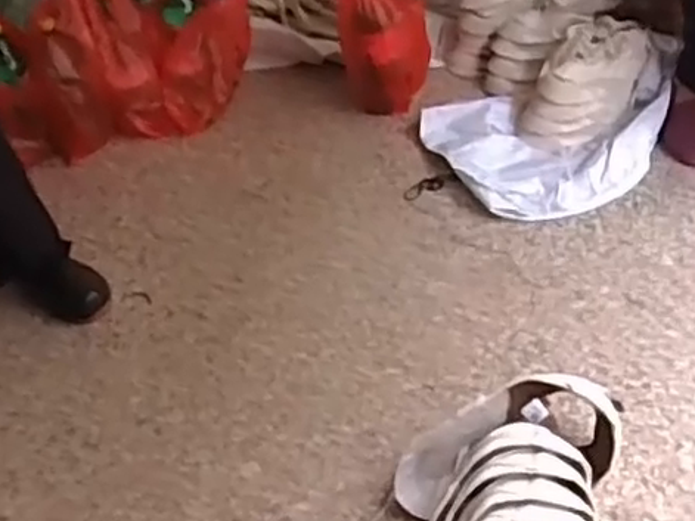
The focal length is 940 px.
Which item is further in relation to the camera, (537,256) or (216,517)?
(537,256)

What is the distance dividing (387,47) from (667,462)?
0.876m

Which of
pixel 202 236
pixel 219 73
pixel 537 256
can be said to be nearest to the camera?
pixel 537 256

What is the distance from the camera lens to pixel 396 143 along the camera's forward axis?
5.232 feet

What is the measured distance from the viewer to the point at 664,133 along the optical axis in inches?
58.37

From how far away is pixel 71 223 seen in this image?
1526 mm

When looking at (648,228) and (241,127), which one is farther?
(241,127)

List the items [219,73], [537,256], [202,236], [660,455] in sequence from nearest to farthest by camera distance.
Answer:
[660,455], [537,256], [202,236], [219,73]

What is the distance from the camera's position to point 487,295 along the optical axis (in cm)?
124.0

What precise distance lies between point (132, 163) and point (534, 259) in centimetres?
75.1

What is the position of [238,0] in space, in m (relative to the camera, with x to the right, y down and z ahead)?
(-0.191, -0.458, 1.664)

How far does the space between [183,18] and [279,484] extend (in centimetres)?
101.3

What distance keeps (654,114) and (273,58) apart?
0.704m

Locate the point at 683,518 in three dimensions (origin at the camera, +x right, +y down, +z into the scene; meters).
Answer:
(0.346, 0.265, 0.943)

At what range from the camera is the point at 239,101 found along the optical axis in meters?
1.757

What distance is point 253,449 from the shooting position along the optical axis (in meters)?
1.104

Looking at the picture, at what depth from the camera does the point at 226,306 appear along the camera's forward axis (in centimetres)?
130.3

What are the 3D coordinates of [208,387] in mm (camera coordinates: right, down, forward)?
(-173, 160, 1192)

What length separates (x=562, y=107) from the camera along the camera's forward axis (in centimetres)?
152.7

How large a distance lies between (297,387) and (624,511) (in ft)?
1.370

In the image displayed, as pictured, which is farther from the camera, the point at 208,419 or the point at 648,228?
the point at 648,228

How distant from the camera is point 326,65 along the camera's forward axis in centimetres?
186.1

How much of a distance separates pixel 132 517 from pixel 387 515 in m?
0.285
